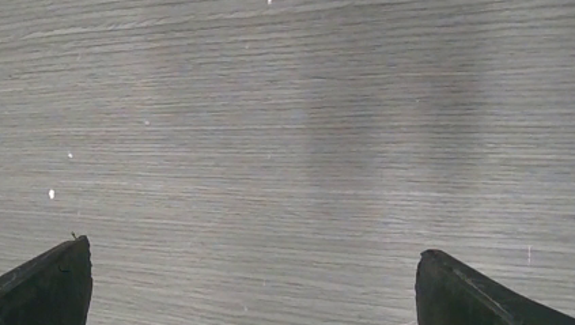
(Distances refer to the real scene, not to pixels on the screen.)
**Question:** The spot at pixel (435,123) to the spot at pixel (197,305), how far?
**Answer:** Around 6 inches

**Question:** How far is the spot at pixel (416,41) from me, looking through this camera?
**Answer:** Around 10 inches

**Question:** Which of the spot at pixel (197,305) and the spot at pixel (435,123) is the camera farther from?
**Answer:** The spot at pixel (197,305)

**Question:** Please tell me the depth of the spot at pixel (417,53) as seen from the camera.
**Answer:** Around 10 inches

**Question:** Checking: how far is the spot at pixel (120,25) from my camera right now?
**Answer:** Around 12 inches

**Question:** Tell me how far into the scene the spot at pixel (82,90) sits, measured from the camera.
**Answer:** Around 13 inches

